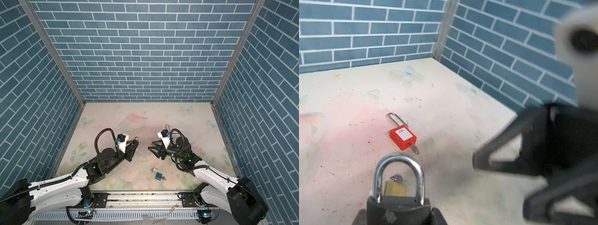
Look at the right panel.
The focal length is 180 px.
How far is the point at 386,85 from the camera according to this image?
0.538 m

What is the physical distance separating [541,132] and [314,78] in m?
0.525

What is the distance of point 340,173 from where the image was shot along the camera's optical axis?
0.924 feet

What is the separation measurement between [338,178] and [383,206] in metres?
0.256

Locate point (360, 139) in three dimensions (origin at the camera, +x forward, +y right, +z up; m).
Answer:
(0.352, -0.185, -0.053)

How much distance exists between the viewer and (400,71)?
63.7 centimetres

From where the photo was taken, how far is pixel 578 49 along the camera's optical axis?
0.525 feet

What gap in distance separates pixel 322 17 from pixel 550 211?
0.590 metres

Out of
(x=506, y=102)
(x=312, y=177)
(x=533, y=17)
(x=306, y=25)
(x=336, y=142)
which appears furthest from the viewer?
(x=506, y=102)

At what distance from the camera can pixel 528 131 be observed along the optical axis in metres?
0.194

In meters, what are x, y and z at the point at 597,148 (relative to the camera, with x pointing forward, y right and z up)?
(0.171, 0.105, -0.025)

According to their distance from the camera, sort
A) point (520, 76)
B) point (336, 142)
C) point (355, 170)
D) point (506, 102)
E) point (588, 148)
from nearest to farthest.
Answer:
point (588, 148) → point (355, 170) → point (336, 142) → point (520, 76) → point (506, 102)

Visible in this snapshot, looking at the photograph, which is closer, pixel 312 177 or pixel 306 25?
pixel 312 177

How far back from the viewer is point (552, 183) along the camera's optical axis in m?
0.132

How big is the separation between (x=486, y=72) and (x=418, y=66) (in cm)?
26.5

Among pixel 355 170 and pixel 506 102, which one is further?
pixel 506 102

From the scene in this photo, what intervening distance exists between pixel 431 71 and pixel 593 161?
62.6cm

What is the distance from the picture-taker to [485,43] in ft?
2.473

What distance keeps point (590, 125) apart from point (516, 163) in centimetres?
6.1

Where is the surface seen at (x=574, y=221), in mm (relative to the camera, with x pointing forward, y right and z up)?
(139, 74, -62)

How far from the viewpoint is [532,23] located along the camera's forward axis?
2.148 ft

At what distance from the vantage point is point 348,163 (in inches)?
11.89

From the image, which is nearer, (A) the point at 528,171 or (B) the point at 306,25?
(A) the point at 528,171
